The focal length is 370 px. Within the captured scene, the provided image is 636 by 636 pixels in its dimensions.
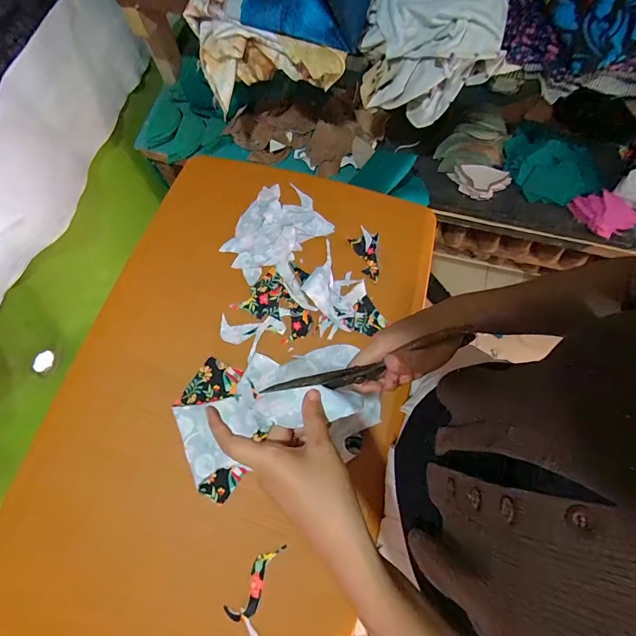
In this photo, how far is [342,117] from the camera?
757mm

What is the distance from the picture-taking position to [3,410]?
0.711 m

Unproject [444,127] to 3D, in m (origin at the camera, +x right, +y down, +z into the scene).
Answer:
(0.253, -0.390, 0.731)

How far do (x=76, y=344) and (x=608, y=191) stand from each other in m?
1.181

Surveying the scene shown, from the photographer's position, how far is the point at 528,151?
718 millimetres

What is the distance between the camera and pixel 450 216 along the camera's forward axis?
0.748 m

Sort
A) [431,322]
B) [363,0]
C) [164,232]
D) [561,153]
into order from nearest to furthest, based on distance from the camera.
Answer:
[431,322]
[363,0]
[164,232]
[561,153]

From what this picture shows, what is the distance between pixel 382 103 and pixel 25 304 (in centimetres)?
81.1

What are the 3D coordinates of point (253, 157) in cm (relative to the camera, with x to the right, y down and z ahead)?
(-14.4, -35.3, 77.3)

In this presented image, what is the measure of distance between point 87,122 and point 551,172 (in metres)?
0.938

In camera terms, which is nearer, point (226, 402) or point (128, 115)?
point (226, 402)

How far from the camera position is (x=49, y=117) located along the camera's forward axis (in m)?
0.617

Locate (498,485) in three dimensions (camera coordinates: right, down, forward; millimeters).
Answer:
(106, 99, 237)

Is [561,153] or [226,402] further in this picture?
[561,153]

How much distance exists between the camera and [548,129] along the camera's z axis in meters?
0.757

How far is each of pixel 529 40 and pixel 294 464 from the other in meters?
0.599

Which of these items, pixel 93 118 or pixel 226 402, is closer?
pixel 226 402

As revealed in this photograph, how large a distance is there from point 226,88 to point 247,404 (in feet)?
1.663

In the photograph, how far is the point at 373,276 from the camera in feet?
1.927

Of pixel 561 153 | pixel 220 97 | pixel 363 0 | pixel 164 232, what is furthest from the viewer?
pixel 561 153

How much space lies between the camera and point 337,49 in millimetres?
507

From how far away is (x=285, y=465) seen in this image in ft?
0.909

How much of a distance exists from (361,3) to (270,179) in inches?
11.32
